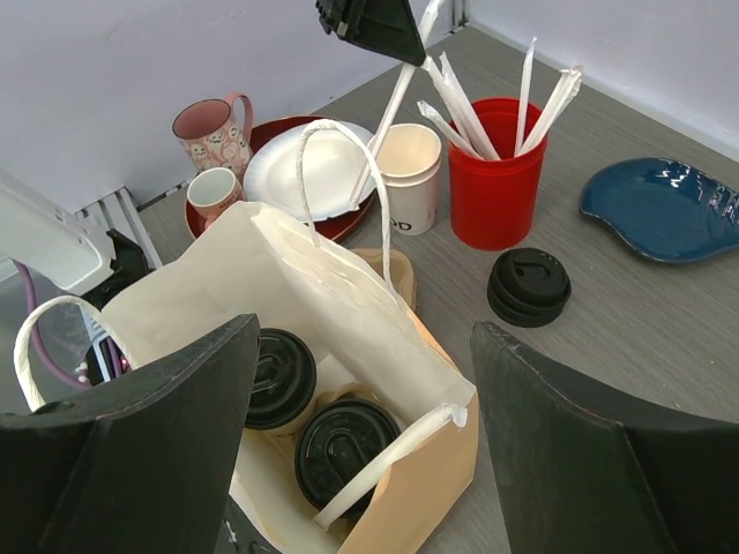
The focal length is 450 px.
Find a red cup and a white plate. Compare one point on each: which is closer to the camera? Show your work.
Red cup: pixel (493, 193), depth ≈ 49.2 cm
White plate: pixel (335, 162), depth ≈ 69.0 cm
Depths: 49.2 < 69.0
Closer to the camera: red cup
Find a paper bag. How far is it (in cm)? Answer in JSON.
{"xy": [262, 264], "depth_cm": 35.1}
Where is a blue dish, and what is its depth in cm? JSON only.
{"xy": [673, 214], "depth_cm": 55.0}
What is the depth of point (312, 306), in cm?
36.8
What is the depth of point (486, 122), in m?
0.528
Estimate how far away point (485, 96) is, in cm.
75.1
